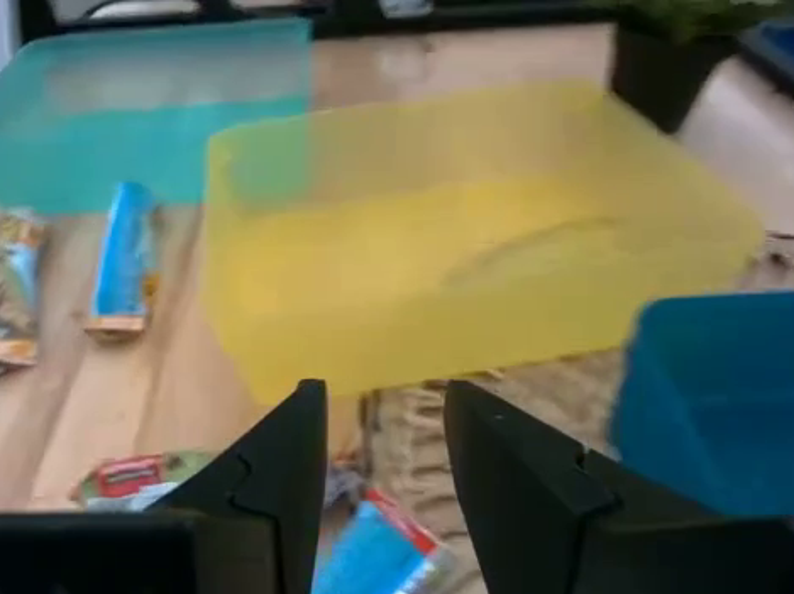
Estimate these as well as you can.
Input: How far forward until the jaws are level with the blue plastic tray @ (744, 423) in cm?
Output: 11.7 cm.
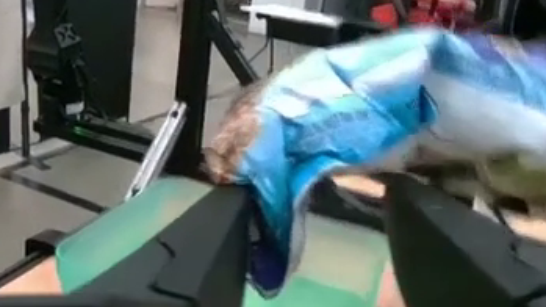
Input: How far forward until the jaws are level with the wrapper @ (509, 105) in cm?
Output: 2.7 cm.
